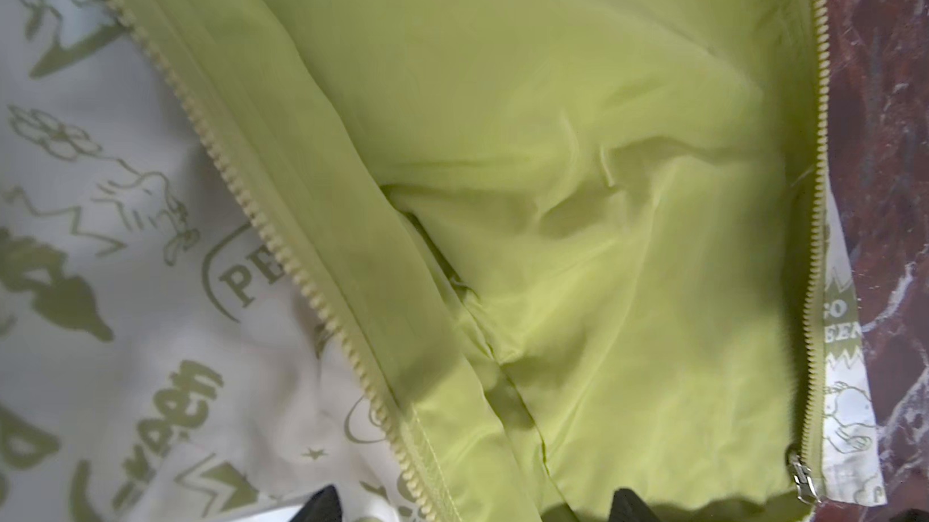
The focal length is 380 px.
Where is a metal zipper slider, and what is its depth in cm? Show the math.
Pixel: (801, 472)
Edge pixels: (792, 450), (811, 504)
Size in the image = sqrt((811 - 792)^2 + (504 - 450)^2) = 57 px
Physical size ≈ 3.8 cm
Distance = focal length * physical size / size in the image = 380 * 3.8 / 57 = 25.3 cm
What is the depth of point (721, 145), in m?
0.194
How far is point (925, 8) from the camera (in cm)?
24.1
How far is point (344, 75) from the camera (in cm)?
12.0
